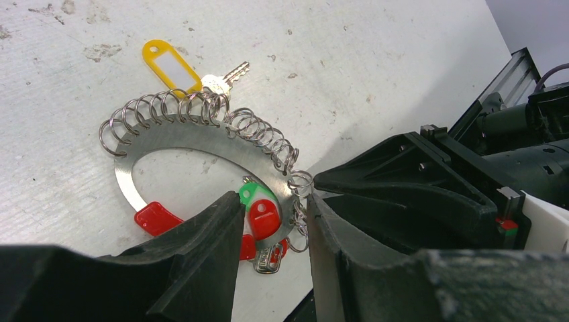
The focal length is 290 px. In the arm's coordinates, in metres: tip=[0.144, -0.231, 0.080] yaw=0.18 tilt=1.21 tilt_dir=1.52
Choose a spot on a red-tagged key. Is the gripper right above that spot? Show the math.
Red-tagged key: pixel (157, 221)
Going straight down, the gripper lands at: (224, 209)
Offset right in the picture ≈ -0.045 m
Offset up in the picture ≈ -0.010 m
Picture right, in the arm's axes = (cos(yaw), sin(yaw)) = (cos(0.18), sin(0.18)) = (0.984, 0.179)
Picture up, in the arm's axes = (-sin(yaw), cos(yaw)) = (-0.179, 0.984)
Move = offset right · picture right + offset up · picture up = -0.045 · (0.984, 0.179) + (-0.010) · (-0.179, 0.984) = (-0.042, -0.018) m
Goal = tip + move = (0.144, -0.231) + (-0.042, -0.018) = (0.102, -0.249) m
Length of the move = √((-0.042)² + (-0.018)²) = 0.046 m
Lined up (within 0.02 m)? 0.046 ≥ 0.02, so no
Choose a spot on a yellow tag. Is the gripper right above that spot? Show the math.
Yellow tag: pixel (164, 60)
Going straight down, the gripper lands at: (224, 209)
Offset right in the picture ≈ -0.052 m
Offset up in the picture ≈ 0.101 m
Picture right, in the arm's axes = (cos(yaw), sin(yaw)) = (cos(0.18), sin(0.18)) = (0.984, 0.179)
Picture up, in the arm's axes = (-sin(yaw), cos(yaw)) = (-0.179, 0.984)
Move = offset right · picture right + offset up · picture up = -0.052 · (0.984, 0.179) + 0.101 · (-0.179, 0.984) = (-0.069, 0.090) m
Goal = tip + move = (0.144, -0.231) + (-0.069, 0.090) = (0.075, -0.141) m
Length of the move = √((-0.069)² + 0.090²) = 0.113 m
Lined up (within 0.02 m)? 0.113 ≥ 0.02, so no
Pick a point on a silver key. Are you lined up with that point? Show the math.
Silver key: pixel (220, 84)
Going straight down, the gripper lands at: (224, 209)
Offset right in the picture ≈ -0.010 m
Offset up in the picture ≈ 0.094 m
Picture right, in the arm's axes = (cos(yaw), sin(yaw)) = (cos(0.18), sin(0.18)) = (0.984, 0.179)
Picture up, in the arm's axes = (-sin(yaw), cos(yaw)) = (-0.179, 0.984)
Move = offset right · picture right + offset up · picture up = -0.010 · (0.984, 0.179) + 0.094 · (-0.179, 0.984) = (-0.027, 0.091) m
Goal = tip + move = (0.144, -0.231) + (-0.027, 0.091) = (0.117, -0.140) m
Length of the move = √((-0.027)² + 0.091²) = 0.095 m
Lined up (within 0.02 m)? 0.095 ≥ 0.02, so no
